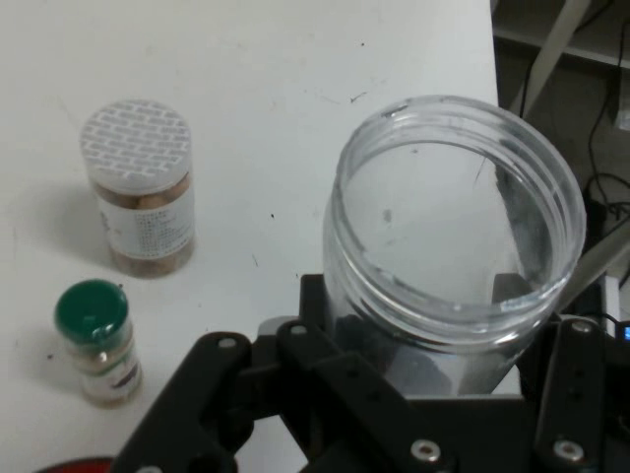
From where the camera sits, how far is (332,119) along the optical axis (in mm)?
552

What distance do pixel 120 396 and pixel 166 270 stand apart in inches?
3.85

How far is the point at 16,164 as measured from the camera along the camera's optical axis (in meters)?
0.48

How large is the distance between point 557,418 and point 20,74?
0.55 meters

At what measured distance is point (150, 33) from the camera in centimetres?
58.0

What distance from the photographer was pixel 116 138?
359 millimetres

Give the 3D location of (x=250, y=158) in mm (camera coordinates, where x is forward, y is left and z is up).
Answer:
(515, 56, 67)

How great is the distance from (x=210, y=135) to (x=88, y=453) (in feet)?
0.90

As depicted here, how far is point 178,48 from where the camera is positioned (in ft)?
1.88

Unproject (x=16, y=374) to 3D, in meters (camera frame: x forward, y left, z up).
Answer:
(0.392, 0.195, -0.091)

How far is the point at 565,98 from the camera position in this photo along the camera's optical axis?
1.45m

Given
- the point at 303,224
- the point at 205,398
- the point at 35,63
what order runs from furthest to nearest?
the point at 35,63
the point at 303,224
the point at 205,398

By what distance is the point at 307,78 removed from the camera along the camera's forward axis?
57.7 centimetres

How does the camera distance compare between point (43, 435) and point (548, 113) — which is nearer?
point (43, 435)

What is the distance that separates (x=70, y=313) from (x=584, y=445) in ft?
0.90

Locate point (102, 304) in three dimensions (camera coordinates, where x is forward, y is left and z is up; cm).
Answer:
(31.8, 11.3, -3.7)

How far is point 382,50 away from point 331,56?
56mm

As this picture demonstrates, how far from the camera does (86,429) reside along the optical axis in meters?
0.38

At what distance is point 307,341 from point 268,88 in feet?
1.50

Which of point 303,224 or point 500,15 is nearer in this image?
point 303,224

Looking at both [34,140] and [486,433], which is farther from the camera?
[34,140]

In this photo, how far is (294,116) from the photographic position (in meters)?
0.55

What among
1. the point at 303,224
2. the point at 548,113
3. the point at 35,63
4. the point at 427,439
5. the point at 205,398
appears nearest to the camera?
the point at 427,439
